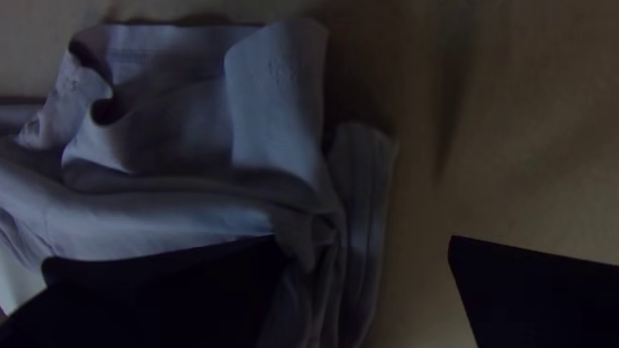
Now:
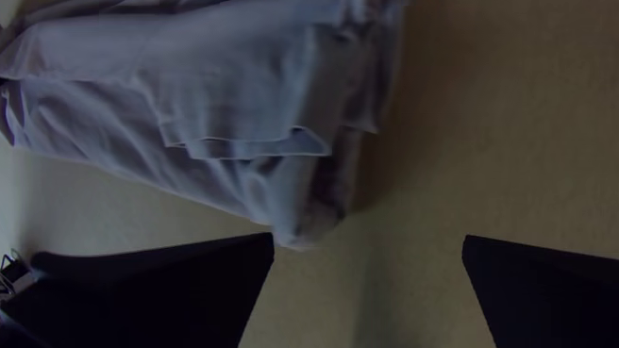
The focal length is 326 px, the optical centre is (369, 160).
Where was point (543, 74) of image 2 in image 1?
[575, 229]
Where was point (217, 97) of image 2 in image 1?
hidden
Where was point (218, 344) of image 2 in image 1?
on the gripper
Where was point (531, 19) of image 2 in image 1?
[576, 147]
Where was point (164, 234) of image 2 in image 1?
out of view
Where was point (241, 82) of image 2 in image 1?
hidden
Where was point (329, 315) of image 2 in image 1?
out of view
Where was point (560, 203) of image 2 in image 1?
hidden
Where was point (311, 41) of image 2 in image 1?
hidden
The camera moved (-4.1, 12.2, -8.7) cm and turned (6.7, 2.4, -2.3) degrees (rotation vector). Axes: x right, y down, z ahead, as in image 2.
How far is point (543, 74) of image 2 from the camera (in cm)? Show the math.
In image 1: (575, 229)
Lens distortion: too large to triangulate
Depth by eye ≈ 22.3 cm
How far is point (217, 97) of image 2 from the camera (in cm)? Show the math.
In image 1: hidden, so can't triangulate
Depth by eye ≈ 18.0 cm
